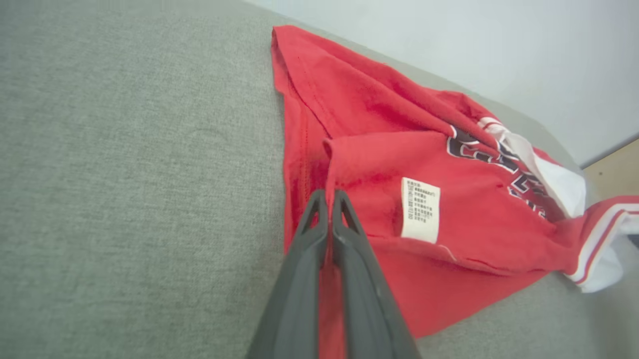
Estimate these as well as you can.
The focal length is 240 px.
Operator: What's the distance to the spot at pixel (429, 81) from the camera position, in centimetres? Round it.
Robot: Approx. 37 cm.
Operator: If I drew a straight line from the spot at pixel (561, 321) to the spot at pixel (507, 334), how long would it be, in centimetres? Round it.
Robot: Approx. 8 cm.
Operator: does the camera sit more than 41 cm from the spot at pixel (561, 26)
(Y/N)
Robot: Y.
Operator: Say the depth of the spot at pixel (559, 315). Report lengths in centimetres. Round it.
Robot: Approx. 20 cm.
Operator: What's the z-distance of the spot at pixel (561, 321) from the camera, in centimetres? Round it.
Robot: Approx. 20 cm.
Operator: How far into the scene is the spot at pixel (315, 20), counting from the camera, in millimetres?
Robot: Approx. 467 mm.
